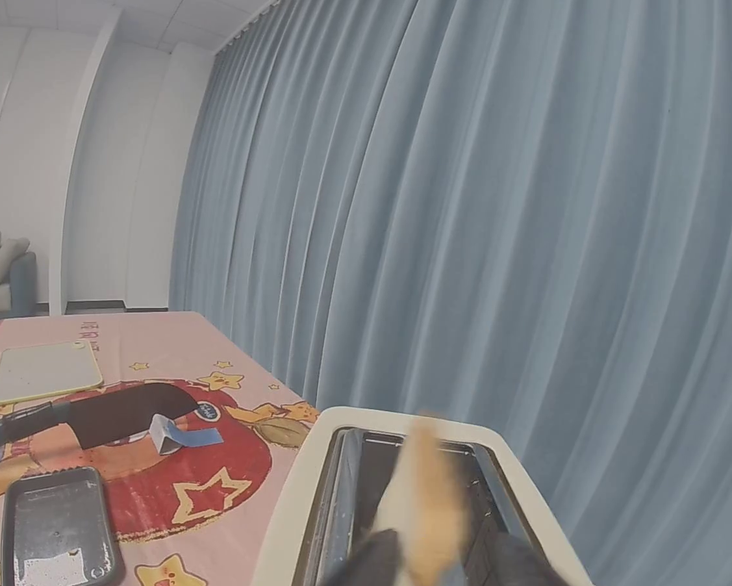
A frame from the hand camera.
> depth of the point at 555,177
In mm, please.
754 millimetres
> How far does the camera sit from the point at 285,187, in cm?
170.3 centimetres
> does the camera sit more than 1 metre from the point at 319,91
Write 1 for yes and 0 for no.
1
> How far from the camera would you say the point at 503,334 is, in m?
0.797 metres
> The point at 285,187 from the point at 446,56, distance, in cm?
97.2 centimetres
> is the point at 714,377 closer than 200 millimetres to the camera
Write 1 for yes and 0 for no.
0
